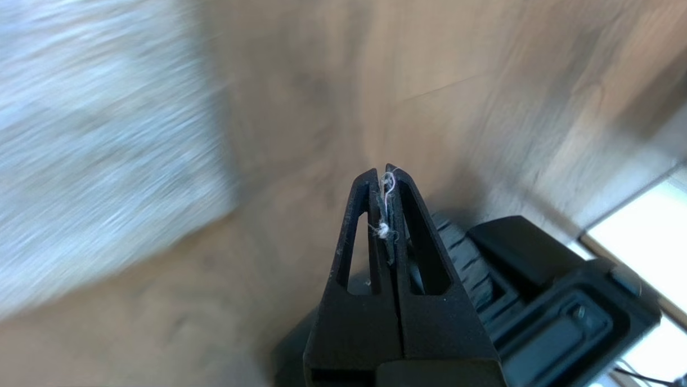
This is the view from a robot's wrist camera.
<question>farther from camera: the surface at 122,50 than the surface at 484,108?</question>
<answer>Nope.</answer>
<question>When you look at this picture and think about how far things are from the camera, which would you say is nearer, the surface at 56,165 or the surface at 365,158?</question>
<answer>The surface at 56,165.</answer>
<question>the camera and the surface at 275,206 less than 20 centimetres apart?</question>
<answer>Nope.</answer>
<question>How far into the scene is the surface at 186,349, counting from the camera?</question>
<answer>41.8 centimetres.</answer>
<question>What is the distance between the camera and the surface at 25,23?</question>
<answer>16.0 centimetres.</answer>
<question>What distance is there between the surface at 56,165 and the surface at 25,23?</question>
<answer>7.4 centimetres.</answer>
<question>Measure the surface at 275,206 to the surface at 122,50, straight line.</question>
<answer>18.8 centimetres.</answer>
